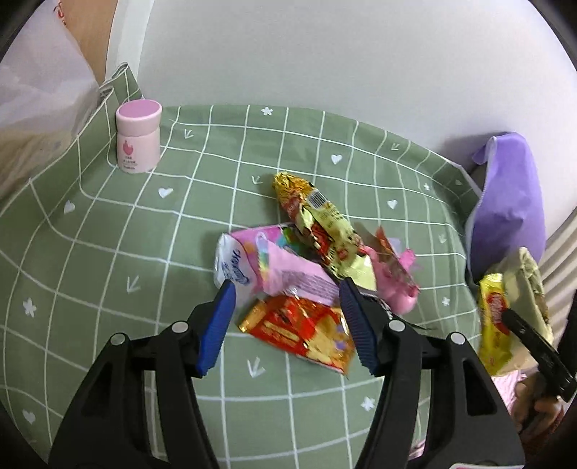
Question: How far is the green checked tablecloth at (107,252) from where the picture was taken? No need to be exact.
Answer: 136 mm

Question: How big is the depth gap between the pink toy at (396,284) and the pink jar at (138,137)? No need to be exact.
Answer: 41 mm

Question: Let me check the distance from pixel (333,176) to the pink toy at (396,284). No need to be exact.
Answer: 158 mm

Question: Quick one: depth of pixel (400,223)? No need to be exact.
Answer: 288 mm

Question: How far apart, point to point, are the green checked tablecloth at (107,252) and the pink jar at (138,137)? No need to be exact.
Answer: 110 mm

